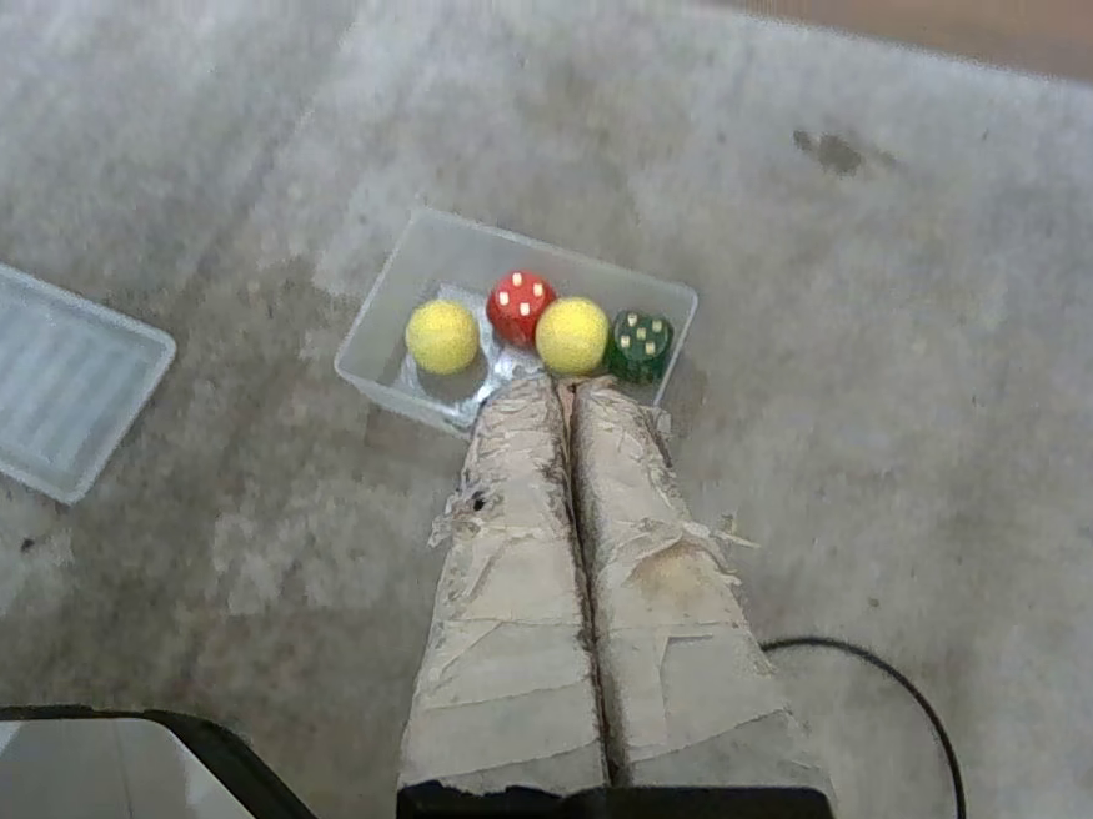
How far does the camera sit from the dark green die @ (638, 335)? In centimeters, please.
Roughly 67.9 cm from the viewpoint.
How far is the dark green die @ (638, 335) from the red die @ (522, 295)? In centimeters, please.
approx 10.8 cm
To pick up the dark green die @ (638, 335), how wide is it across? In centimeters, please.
Around 5.0 cm, I'd say.
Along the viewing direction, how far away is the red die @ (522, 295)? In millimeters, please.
Maybe 704 mm.
